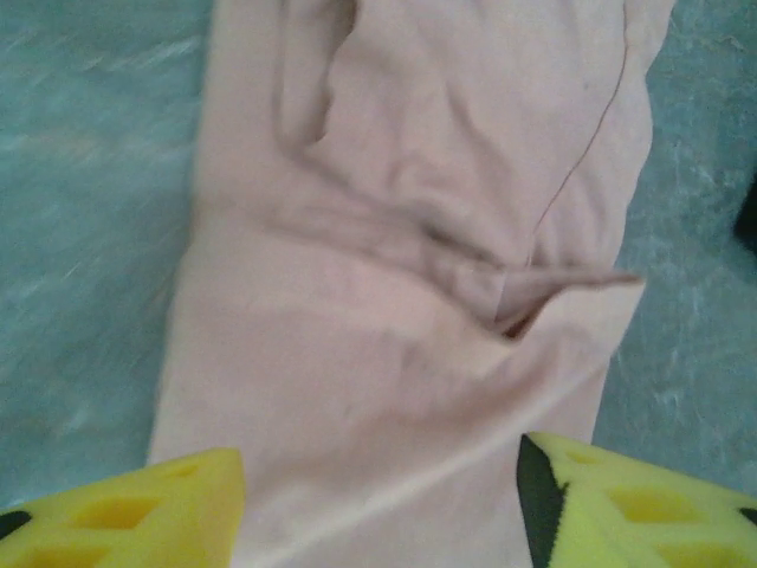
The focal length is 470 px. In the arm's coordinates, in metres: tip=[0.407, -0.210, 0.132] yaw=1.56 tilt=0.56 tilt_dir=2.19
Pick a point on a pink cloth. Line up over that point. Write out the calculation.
Pink cloth: pixel (403, 301)
Going straight down, the gripper lands at: (259, 339)
Offset right in the picture ≈ 0.066 m
Offset up in the picture ≈ 0.012 m
Picture right, in the arm's axes = (cos(yaw), sin(yaw)) = (cos(1.56), sin(1.56)) = (0.011, 1.000)
Picture up, in the arm's axes = (-sin(yaw), cos(yaw)) = (-1.000, 0.011)
Move = offset right × picture right + offset up × picture up = 0.066 × (0.011, 1.000) + 0.012 × (-1.000, 0.011) = (-0.011, 0.066) m
Target = tip + move = (0.407, -0.210) + (-0.011, 0.066) = (0.396, -0.144) m
Length of the move = √((-0.011)² + 0.066²) = 0.067 m
Lined up before moving (within 0.02 m)? 0.067 ≥ 0.02, so no
